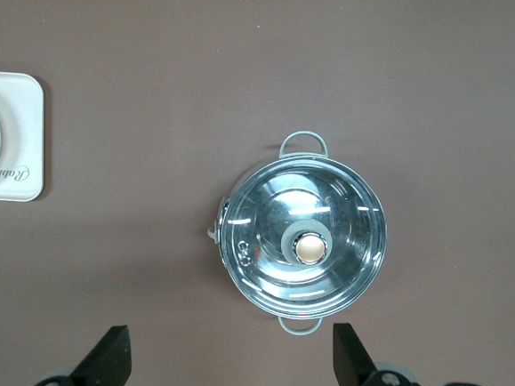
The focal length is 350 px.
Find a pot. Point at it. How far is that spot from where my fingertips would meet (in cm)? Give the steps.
Where the fingertips would meet: at (232, 330), depth ≈ 16.4 cm
Pot: at (299, 230), depth ≈ 46.1 cm
Forward = object depth − fingertip depth = 46.1 − 16.4 = 29.7 cm
Right of the fingertips ≈ 7.0 cm
Down from the fingertips ≈ -2.5 cm
Distance = √(forward² + right² + down²) = √(29.7² + 7.0² + (-2.5)²) = 30.6 cm
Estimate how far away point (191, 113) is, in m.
0.61
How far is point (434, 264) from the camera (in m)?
0.65
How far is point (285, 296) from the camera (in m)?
0.55
